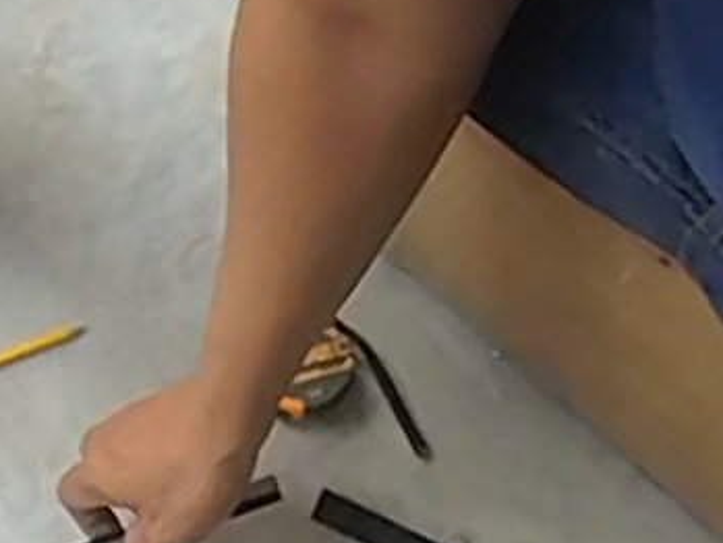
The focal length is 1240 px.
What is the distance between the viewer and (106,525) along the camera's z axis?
2.273 ft

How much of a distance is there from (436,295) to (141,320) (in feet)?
0.621

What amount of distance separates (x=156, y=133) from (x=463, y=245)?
23.8 centimetres

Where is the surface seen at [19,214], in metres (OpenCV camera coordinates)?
(-0.227, -0.037, 0.806)

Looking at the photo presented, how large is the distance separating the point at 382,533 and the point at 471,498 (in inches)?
2.34

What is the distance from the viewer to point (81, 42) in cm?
85.6

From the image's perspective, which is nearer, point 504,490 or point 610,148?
point 610,148

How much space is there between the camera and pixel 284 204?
478 mm

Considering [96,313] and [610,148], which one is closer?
[610,148]

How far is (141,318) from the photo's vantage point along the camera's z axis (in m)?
0.791

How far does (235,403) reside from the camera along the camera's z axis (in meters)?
0.571

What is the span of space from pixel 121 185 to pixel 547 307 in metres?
0.294

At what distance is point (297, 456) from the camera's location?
77.3 centimetres

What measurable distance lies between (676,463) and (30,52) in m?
0.495

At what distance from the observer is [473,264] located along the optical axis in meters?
0.734

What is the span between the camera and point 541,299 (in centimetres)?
71.0

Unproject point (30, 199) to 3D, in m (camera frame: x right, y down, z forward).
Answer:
(-0.221, -0.047, 0.809)

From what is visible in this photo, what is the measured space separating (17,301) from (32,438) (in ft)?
0.298

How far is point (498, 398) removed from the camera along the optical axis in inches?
31.66

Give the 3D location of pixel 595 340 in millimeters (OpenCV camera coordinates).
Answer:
(124, 37, 700)
